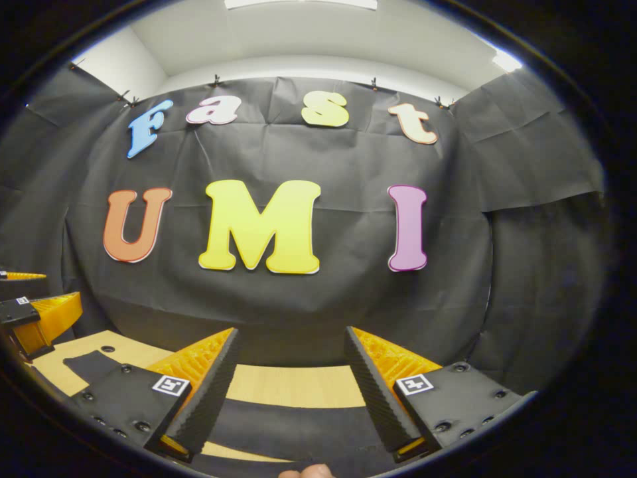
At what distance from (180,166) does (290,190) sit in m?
0.416

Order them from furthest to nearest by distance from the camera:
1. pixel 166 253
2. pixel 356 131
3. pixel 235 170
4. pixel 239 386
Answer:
pixel 356 131, pixel 235 170, pixel 166 253, pixel 239 386

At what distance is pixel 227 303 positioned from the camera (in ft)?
1.714

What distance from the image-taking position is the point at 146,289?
1.543 feet

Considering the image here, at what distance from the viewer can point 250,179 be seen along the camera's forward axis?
621 millimetres

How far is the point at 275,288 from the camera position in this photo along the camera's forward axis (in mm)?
555

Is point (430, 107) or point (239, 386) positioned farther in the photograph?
point (430, 107)

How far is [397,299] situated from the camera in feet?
2.060

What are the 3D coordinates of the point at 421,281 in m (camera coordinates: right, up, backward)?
(0.355, -0.157, -0.650)

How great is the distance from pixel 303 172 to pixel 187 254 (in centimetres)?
46.0

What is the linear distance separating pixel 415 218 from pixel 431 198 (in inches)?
5.13

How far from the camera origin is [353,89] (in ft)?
2.774

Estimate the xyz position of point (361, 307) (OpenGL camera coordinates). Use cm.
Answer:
(13.5, -23.1, -59.9)

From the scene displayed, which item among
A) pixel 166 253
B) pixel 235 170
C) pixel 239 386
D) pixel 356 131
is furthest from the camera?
pixel 356 131

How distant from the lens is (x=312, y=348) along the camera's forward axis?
0.559 metres

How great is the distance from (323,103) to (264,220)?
672 millimetres

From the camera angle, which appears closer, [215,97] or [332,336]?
[332,336]

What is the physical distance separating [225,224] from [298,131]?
1.559ft

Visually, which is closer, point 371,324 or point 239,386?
point 239,386

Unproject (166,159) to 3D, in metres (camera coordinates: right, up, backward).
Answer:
(-0.554, 0.351, -0.592)

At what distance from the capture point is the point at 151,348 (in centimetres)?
46.2

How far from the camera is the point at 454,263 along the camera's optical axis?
67.4cm

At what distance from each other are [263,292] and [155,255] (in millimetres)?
365
